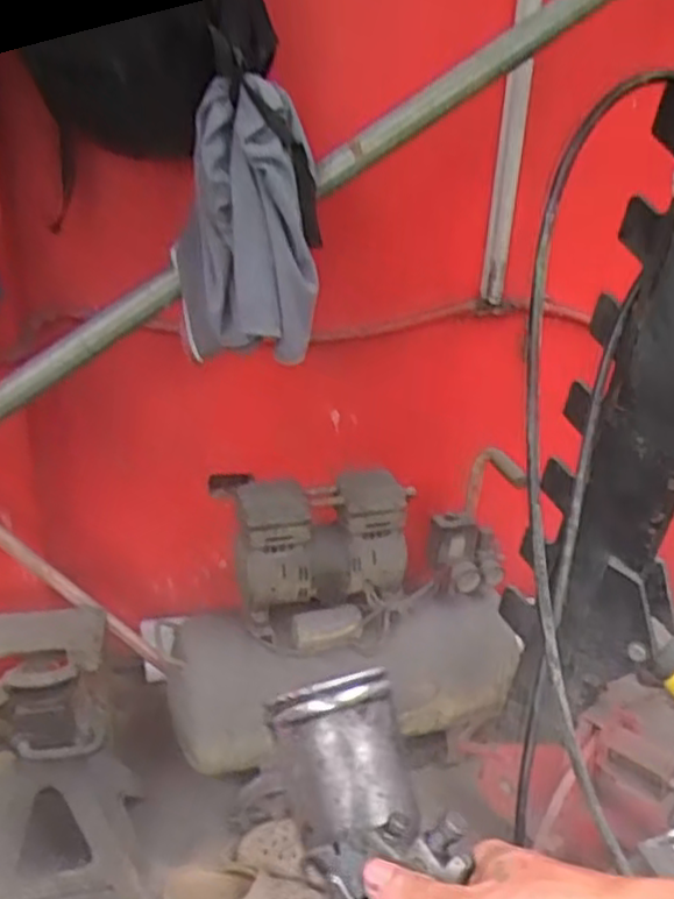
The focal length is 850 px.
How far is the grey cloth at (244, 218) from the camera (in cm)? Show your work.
Endpoints: (246, 73), (246, 347)
Actual size ≈ 35.0 cm
Apparent size = 347 - 73 = 274 px
Depth = focal length * actual size / apparent size = 850 * 35.0 / 274 = 108.6 cm
